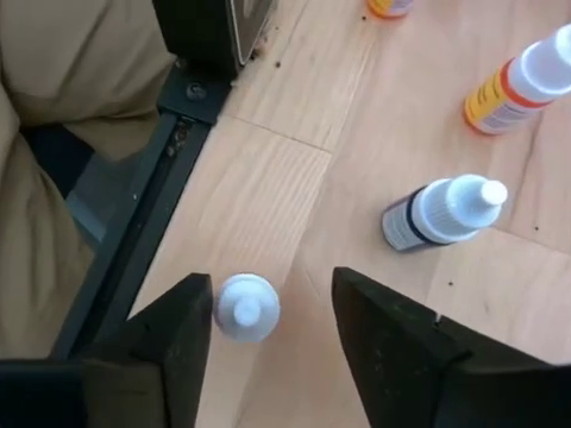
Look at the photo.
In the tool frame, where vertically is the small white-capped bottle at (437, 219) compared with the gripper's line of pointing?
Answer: Just 18 mm up.
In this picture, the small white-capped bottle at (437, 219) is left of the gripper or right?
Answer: Easy: right.
